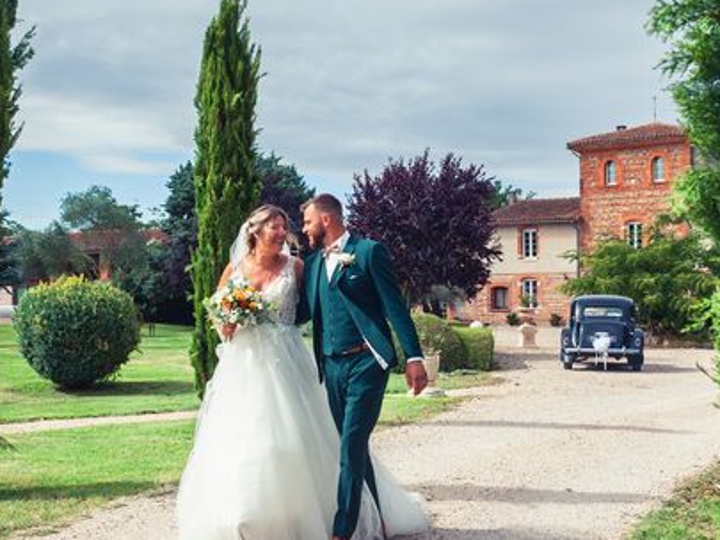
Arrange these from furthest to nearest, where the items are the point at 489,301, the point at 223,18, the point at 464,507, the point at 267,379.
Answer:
the point at 489,301 > the point at 223,18 > the point at 464,507 > the point at 267,379

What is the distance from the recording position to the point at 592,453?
10.4 meters

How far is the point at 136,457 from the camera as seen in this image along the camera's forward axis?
10.2 metres

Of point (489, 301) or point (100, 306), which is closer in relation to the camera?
point (100, 306)

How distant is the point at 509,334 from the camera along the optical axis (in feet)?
143

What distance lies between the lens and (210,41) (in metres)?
11.5

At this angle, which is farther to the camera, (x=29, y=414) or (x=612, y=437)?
(x=29, y=414)

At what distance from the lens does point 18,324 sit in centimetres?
1898

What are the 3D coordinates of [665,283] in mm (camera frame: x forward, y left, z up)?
(35146, -11792, -512)

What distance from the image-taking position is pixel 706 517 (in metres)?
7.22

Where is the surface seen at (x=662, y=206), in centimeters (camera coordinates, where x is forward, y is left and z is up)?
(4551, -1512, 316)

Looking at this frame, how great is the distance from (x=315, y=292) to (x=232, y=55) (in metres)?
5.96

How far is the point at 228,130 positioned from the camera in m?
11.4

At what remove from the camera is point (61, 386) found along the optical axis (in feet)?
62.4

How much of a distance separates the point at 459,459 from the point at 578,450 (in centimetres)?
160

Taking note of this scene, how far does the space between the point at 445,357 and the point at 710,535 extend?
16846mm

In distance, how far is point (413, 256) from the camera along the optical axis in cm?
2881

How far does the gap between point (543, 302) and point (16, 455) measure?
4327 centimetres

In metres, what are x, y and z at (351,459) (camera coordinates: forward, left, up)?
(5.95, 0.06, -1.22)

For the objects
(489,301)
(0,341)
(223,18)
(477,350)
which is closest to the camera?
(223,18)

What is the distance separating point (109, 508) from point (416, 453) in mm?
3850

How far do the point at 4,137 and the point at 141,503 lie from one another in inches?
138
